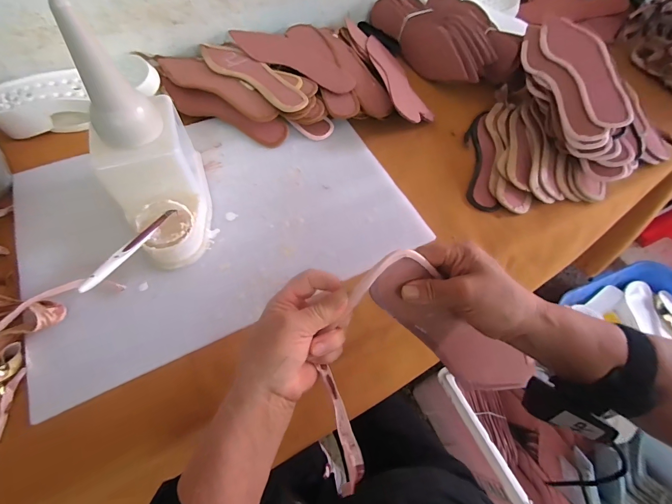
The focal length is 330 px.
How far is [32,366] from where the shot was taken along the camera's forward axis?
1.192 ft

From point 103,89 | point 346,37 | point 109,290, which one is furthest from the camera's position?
point 346,37

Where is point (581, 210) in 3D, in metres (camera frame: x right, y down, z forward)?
(0.388, -0.066, 0.520)

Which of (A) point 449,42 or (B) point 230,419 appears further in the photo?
(A) point 449,42

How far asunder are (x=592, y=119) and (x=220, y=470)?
2.077ft

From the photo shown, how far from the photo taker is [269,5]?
62.0 centimetres

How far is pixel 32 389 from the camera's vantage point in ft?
1.160

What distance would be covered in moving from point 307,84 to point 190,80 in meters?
0.203

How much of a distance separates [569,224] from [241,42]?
2.141 ft

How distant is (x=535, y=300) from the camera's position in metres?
0.259

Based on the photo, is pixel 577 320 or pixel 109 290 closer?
pixel 577 320

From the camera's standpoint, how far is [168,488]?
0.244 meters

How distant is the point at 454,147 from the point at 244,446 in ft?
1.738

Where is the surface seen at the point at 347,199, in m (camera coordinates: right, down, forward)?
(0.018, -0.079, 0.494)

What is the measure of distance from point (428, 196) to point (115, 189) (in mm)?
428

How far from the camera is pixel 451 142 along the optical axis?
57.1 cm

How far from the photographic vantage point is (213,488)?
0.232 m

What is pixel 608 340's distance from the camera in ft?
0.836

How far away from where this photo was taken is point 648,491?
72.7 centimetres

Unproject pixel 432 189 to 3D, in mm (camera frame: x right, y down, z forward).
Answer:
(152, -99, 517)

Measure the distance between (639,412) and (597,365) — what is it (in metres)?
0.049

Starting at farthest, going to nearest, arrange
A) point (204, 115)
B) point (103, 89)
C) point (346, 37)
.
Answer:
1. point (346, 37)
2. point (204, 115)
3. point (103, 89)
